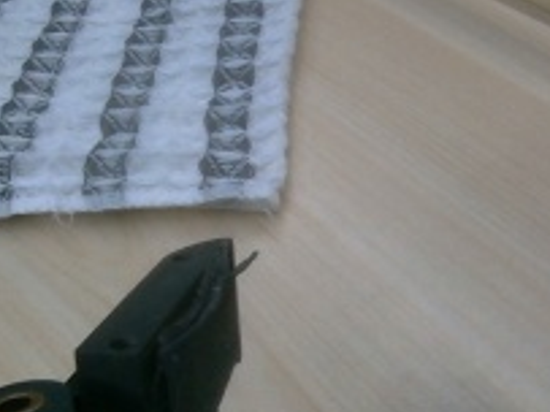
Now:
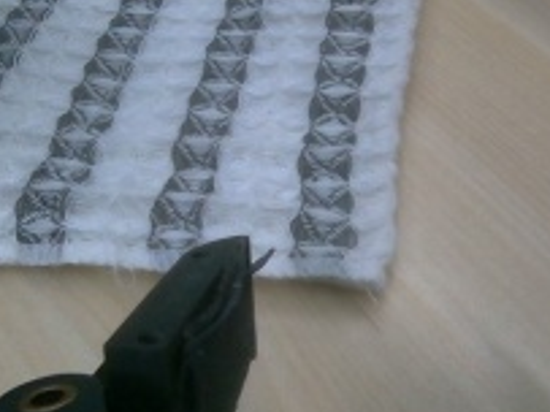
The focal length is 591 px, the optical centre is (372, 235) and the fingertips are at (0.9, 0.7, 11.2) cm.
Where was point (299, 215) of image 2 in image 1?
[205, 157]
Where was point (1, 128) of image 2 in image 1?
out of view
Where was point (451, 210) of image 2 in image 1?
[333, 145]
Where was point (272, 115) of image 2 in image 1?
[182, 87]
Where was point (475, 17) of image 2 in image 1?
out of view
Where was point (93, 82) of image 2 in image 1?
[30, 77]
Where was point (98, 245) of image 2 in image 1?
[41, 197]
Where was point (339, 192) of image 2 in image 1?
[239, 138]
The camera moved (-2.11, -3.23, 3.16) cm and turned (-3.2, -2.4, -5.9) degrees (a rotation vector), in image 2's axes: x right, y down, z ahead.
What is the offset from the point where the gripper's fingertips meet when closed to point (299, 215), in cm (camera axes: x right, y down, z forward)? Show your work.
Match in image 1: (205, 157)
Lens distortion: small
With the camera's turn undone = (205, 157) rotated by (3.2, 2.4, 5.9) degrees = (240, 109)
Shift in y = 109 − 215 = -106 px
Pixels from centre = 109 − 235 = -126 px
Depth = (focal length × move down − pixels from centre × move ahead) ÷ shift = (591 × (-3.23) − (-126) × 3.16) ÷ (-106) = (-1908.93 − (-398.16)) ÷ (-106) = -1510.77 ÷ (-106) = 14.3 cm
Right of the camera = (x − centre x) × depth ÷ focal length = (299 − 372) × 14.3 ÷ 591 = -1.8 cm
Down from the camera = (y − centre y) × depth ÷ focal length = (215 − 235) × 14.3 ÷ 591 = -0.5 cm
From the fingertips = (right, down, depth) − fingertips = (-1.8, -0.5, 14.3) − (0.9, 0.7, 11.2) = (-2.7, -1.2, 3.1) cm
Is that point where the fingertips would close? no
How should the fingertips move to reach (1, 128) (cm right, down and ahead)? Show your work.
Match in image 1: out of view, so can't triangulate
Estimated depth ≈ 16.0 cm
Right of the camera ≈ -10.2 cm
Down from the camera ≈ -2.9 cm
From the fingertips = (right, down, depth) − fingertips = (-10.2, -2.9, 16.0) − (0.9, 0.7, 11.2) = (-11.1, -3.6, 4.8) cm
Is that point where the fingertips would close? no
